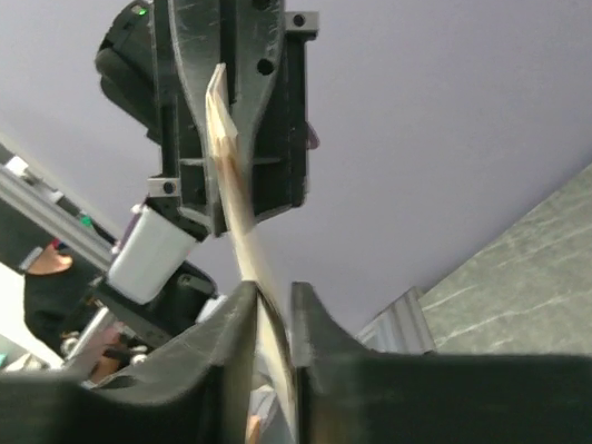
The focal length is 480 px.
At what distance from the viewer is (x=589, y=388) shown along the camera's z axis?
3.3 centimetres

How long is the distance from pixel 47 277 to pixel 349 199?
4.165 ft

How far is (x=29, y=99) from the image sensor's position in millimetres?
763

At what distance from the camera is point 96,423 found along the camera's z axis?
0.038 metres

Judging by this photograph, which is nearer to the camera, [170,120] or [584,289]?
[170,120]

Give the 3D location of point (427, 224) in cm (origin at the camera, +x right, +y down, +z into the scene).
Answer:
(21.6, 0.4, 79.3)

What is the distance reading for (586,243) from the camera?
626 millimetres

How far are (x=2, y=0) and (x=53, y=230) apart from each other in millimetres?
348

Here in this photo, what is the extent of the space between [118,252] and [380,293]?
1.624 ft

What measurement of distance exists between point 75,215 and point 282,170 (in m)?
0.737

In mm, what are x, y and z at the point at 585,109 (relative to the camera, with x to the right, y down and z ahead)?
(428, -166, 713)

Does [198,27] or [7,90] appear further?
[7,90]

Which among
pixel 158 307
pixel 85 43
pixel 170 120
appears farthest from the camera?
pixel 85 43

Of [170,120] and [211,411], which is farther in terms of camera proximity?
[170,120]

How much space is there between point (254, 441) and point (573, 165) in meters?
0.705

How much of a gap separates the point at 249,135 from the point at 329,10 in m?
0.546

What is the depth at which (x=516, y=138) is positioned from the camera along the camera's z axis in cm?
73.2

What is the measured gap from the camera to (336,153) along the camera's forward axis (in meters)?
0.746

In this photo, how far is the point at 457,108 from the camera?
0.716m

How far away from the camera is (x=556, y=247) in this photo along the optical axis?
66.1 cm

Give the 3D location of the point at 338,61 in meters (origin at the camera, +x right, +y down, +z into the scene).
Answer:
(0.061, -0.228, 0.691)

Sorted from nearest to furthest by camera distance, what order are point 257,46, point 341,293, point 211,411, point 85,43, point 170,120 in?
1. point 211,411
2. point 257,46
3. point 170,120
4. point 85,43
5. point 341,293

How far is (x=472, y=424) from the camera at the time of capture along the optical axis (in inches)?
1.22
